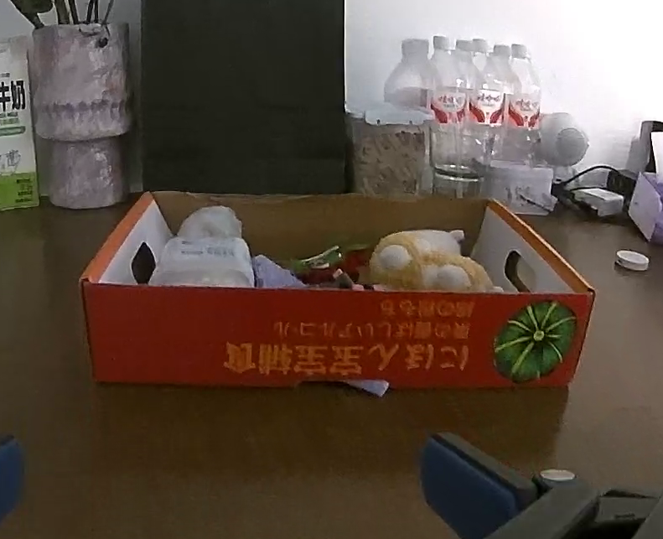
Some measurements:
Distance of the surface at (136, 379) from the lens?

38.7 cm

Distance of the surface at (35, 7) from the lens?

66.4 cm

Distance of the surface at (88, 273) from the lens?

37.0 cm

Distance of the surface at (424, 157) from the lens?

82.7 cm

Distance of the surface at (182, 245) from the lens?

43.3 cm

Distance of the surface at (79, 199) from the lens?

77.3 cm

